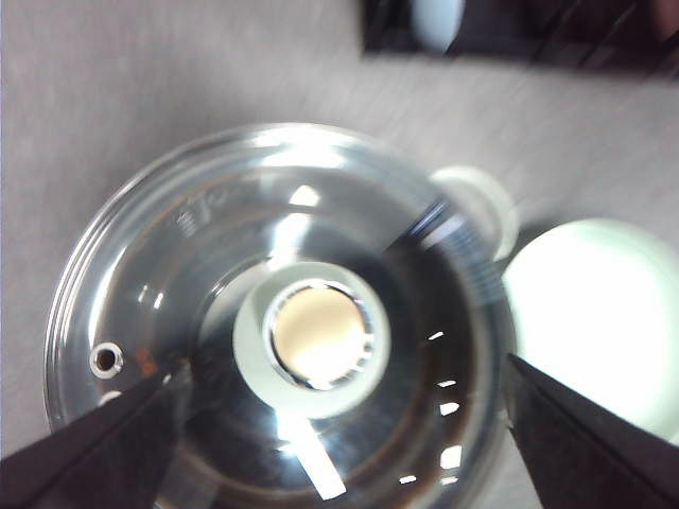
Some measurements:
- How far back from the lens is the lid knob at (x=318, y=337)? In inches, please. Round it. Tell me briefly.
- The lid knob at (x=318, y=337) is at a depth of 8 in.
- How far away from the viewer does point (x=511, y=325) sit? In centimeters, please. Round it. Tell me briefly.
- From the viewpoint of this photo, point (x=511, y=325) is 28 cm away.
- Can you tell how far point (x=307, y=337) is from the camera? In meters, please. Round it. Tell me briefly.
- Point (x=307, y=337) has a depth from the camera of 0.20 m.
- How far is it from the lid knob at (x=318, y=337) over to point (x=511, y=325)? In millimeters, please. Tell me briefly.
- The distance of the lid knob at (x=318, y=337) from point (x=511, y=325) is about 133 mm.
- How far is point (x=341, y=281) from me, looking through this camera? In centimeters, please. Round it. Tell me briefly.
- The z-distance from the camera to point (x=341, y=281) is 21 cm.
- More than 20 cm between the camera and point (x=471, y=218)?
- yes
